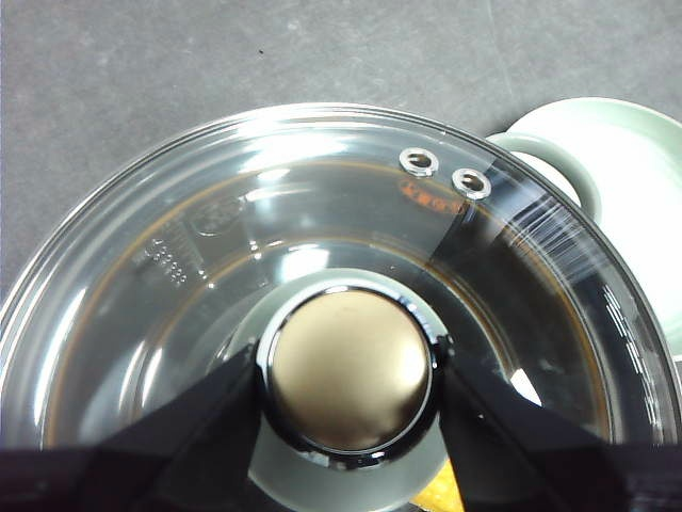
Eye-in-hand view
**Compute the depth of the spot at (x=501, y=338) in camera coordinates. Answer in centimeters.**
19.8 centimeters.

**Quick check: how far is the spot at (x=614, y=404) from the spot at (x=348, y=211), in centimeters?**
12.1 centimeters.

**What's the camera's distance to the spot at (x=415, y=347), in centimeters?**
11.1 centimeters.

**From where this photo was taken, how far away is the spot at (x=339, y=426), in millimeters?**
103 millimeters.

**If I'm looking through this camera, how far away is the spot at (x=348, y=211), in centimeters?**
19.8 centimeters.

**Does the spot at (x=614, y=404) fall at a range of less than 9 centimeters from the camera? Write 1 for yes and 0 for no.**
0

